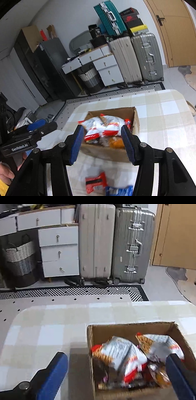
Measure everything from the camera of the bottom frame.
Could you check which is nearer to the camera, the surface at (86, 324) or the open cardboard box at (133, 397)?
The open cardboard box at (133, 397).
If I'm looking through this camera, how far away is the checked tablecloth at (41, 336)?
Approx. 1.4 feet.
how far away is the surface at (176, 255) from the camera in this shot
Approx. 7.1 feet.
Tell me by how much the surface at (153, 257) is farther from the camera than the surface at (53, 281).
Approx. 1.5 feet.
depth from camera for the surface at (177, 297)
Approx. 5.0 feet.
